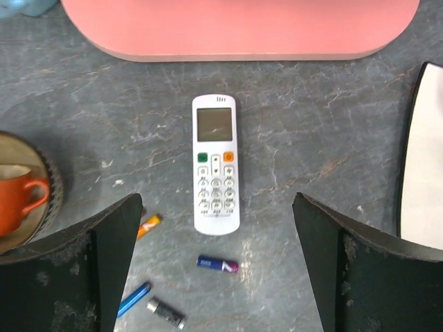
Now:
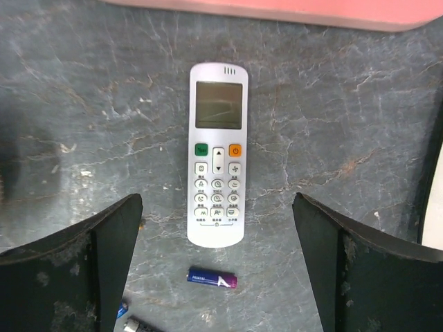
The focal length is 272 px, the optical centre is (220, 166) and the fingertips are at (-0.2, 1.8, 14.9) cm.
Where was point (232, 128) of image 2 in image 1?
[225, 141]
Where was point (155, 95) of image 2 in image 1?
[168, 121]
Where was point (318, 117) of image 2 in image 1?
[297, 129]
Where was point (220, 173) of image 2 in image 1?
[217, 174]
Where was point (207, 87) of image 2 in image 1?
[204, 112]
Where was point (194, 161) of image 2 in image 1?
[197, 166]
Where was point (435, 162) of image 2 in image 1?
[406, 160]
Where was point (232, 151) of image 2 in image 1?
[225, 157]
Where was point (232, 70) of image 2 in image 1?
[223, 98]
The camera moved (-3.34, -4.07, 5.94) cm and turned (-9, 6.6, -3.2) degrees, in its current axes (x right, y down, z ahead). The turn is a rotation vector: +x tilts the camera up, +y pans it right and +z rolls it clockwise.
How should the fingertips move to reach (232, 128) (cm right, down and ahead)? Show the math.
Same point in image 1: (225, 141)
Lens distortion: small
Corrected for the turn = (225, 141) rotated by (9, -6.6, 3.2) degrees = (196, 96)
Parallax in x = 196 - 232 = -36 px
Pixels from centre = 196 - 220 = -24 px
Depth = (focal length × move right - pixels from centre × move ahead) / parallax = (272 × (-3.34) - (-24) × 5.94) / (-36) = (-908.48 - (-142.56)) / (-36) = -765.92 / (-36) = 21.3 cm
Right of the camera = (x - centre x) × depth / focal length = (232 - 220) × 21.3 / 272 = 0.9 cm
Down from the camera = (y - centre y) × depth / focal length = (128 - 166) × 21.3 / 272 = -3.0 cm
Offset = (right, down, depth) - fingertips = (0.9, -3.0, 21.3) - (-0.2, 1.8, 14.9) = (1.1, -4.8, 6.4) cm
Is that point where the fingertips would close? no
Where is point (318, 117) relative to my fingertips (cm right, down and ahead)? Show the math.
Same point in image 1: (297, 129)
Lens distortion: small
Corrected for the turn = (297, 129) rotated by (9, -6.6, 3.2) degrees = (269, 89)
Parallax in x = 269 - 318 = -49 px
Pixels from centre = 269 - 220 = 49 px
Depth = (focal length × move right - pixels from centre × move ahead) / parallax = (272 × (-3.34) - 49 × 5.94) / (-49) = (-908.48 - 291.06) / (-49) = -1199.54 / (-49) = 24.5 cm
Right of the camera = (x - centre x) × depth / focal length = (318 - 220) × 24.5 / 272 = 8.8 cm
Down from the camera = (y - centre y) × depth / focal length = (117 - 166) × 24.5 / 272 = -4.4 cm
Offset = (right, down, depth) - fingertips = (8.8, -4.4, 24.5) - (-0.2, 1.8, 14.9) = (9.0, -6.2, 9.6) cm
Is that point where the fingertips would close? no
